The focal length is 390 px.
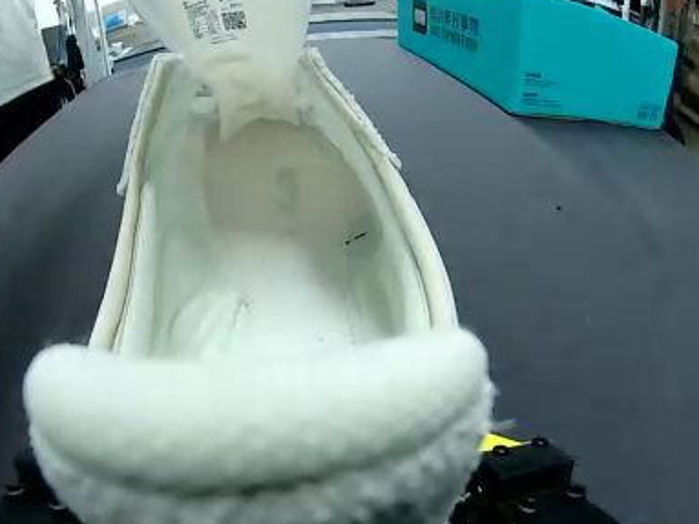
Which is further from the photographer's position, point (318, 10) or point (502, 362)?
point (318, 10)

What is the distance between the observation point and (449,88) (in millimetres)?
419

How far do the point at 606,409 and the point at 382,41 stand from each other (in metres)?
0.73

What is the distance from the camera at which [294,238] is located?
0.543 ft

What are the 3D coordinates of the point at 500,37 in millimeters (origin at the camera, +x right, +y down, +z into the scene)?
(168, -237, 335)

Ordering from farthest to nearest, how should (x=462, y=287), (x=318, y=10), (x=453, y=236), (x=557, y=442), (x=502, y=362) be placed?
(x=318, y=10), (x=453, y=236), (x=462, y=287), (x=502, y=362), (x=557, y=442)

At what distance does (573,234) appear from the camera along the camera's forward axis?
216 millimetres

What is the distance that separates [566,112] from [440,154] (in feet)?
0.71

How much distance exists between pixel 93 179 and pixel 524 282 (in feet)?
1.13

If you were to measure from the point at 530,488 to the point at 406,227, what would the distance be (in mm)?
66

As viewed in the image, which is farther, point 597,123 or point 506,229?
point 597,123

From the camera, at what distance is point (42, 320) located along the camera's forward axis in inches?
6.46

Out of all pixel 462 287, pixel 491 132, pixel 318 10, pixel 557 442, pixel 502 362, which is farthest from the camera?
pixel 318 10

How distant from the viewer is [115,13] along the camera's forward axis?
293.5cm

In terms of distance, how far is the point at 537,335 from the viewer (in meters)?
0.16

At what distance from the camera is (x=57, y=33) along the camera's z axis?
1297mm

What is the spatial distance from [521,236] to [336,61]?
0.44m

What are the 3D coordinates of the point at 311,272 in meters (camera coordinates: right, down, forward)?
(-0.016, 0.004, 0.156)

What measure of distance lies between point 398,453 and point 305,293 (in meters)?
0.11

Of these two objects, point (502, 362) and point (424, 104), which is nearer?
point (502, 362)

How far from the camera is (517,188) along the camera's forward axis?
0.828 ft

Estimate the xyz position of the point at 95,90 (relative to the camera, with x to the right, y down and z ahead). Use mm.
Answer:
(-505, -367, 605)

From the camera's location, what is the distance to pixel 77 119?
451 mm
